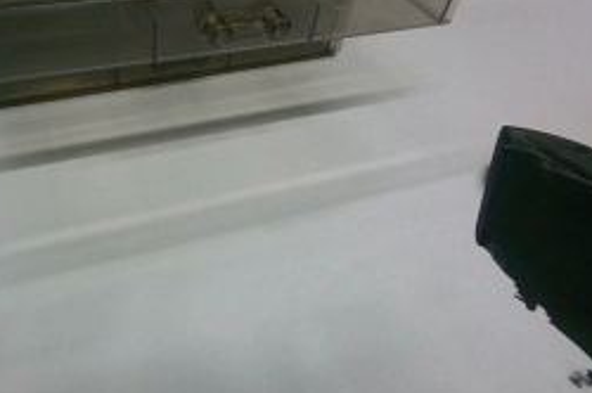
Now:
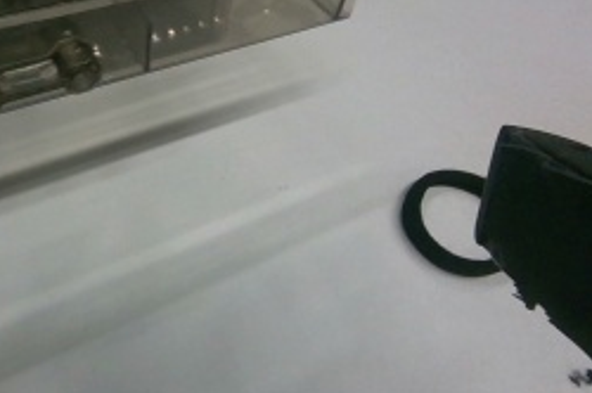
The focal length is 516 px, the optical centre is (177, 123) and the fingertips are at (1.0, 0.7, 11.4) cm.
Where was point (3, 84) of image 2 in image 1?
[233, 28]
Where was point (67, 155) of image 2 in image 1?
[224, 117]
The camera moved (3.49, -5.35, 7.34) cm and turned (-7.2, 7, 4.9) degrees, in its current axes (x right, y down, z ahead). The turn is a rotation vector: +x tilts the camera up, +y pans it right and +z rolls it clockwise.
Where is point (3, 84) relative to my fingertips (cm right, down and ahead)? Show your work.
In image 1: (233, 28)
Lens distortion: small
With the camera's turn undone = (233, 28) rotated by (7.2, -7, -4.9) degrees = (159, -42)
Disparity in x = 159 − 3 = 156 px
Pixels from centre = 159 − 177 = -18 px
Depth = (focal length × move right − pixels from centre × move ahead) ÷ disparity = (516 × 3.49 − (-18) × 7.34) ÷ 156 = (1800.84 − (-132.12)) ÷ 156 = 1932.96 ÷ 156 = 12.4 cm
Right of the camera = (x − centre x) × depth ÷ focal length = (3 − 177) × 12.4 ÷ 516 = -4.2 cm
Down from the camera = (y − centre y) × depth ÷ focal length = (84 − 123) × 12.4 ÷ 516 = -0.9 cm
Offset = (right, down, depth) − fingertips = (-4.2, -0.9, 12.4) − (1.0, 0.7, 11.4) = (-5.2, -1.6, 1.0) cm
Between the fingers? no
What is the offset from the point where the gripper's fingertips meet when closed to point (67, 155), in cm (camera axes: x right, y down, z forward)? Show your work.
In image 1: (224, 117)
Lens distortion: small
With the camera's turn undone = (224, 117) rotated by (7.2, -7, -4.9) degrees = (157, 51)
Disparity in y = 51 − 155 = -104 px
Pixels from centre = 51 − 123 = -72 px
Depth = (focal length × move down − pixels from centre × move ahead) ÷ disparity = (516 × (-5.35) − (-72) × 7.34) ÷ (-104) = (-2760.6 − (-528.48)) ÷ (-104) = -2232.12 ÷ (-104) = 21.5 cm
Right of the camera = (x − centre x) × depth ÷ focal length = (67 − 177) × 21.5 ÷ 516 = -4.6 cm
Down from the camera = (y − centre y) × depth ÷ focal length = (155 − 123) × 21.5 ÷ 516 = 1.3 cm
Offset = (right, down, depth) − fingertips = (-4.6, 1.3, 21.5) − (1.0, 0.7, 11.4) = (-5.6, 0.6, 10.1) cm
Between the fingers? no
